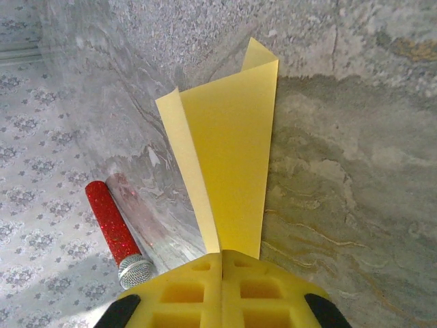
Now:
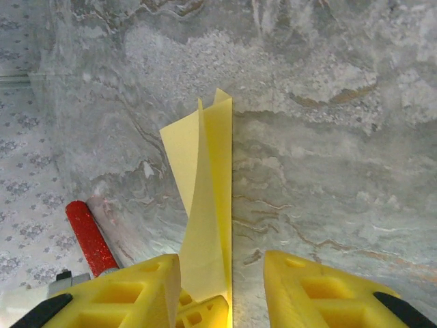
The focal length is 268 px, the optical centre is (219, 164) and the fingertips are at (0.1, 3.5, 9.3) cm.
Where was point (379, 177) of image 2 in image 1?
out of view
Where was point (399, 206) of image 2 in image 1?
out of view
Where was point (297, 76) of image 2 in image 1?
out of view
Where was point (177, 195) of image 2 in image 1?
[186, 192]
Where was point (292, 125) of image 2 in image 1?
[379, 103]
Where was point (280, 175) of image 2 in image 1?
[344, 194]
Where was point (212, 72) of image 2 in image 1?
[219, 11]
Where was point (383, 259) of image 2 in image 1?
out of view
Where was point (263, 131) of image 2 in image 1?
[312, 114]
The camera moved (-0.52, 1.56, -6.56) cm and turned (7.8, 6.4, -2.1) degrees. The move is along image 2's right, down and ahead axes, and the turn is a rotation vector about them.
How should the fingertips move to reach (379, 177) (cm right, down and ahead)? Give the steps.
In image 1: out of view, so can't triangulate
Estimated depth: about 11.1 cm
Right of the camera = (x - centre x) * depth / focal length = (379 - 219) * 11.1 / 268 = 6.6 cm
Down from the camera = (y - centre y) * depth / focal length = (177 - 164) * 11.1 / 268 = 0.5 cm
From the fingertips = (right, down, depth) - fingertips = (6.6, 0.5, 11.1) - (0.1, 3.5, 9.3) = (6.5, -3.0, 1.8) cm
Between the fingers? no
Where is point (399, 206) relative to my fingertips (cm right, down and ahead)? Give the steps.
In image 1: out of view, so can't triangulate
Estimated depth: about 10.8 cm
Right of the camera = (x - centre x) * depth / focal length = (399 - 219) * 10.8 / 268 = 7.3 cm
Down from the camera = (y - centre y) * depth / focal length = (206 - 164) * 10.8 / 268 = 1.7 cm
From the fingertips = (right, down, depth) - fingertips = (7.3, 1.7, 10.8) - (0.1, 3.5, 9.3) = (7.2, -1.8, 1.5) cm
Between the fingers? no
